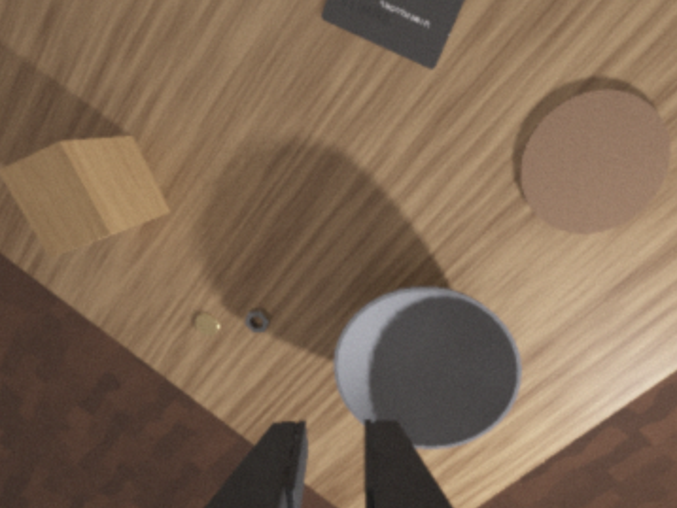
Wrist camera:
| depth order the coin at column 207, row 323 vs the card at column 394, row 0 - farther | the coin |
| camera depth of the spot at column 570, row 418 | 376 millimetres |
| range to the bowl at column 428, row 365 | 384 millimetres |
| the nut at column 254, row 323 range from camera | 405 millimetres |
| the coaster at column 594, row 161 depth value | 315 millimetres |
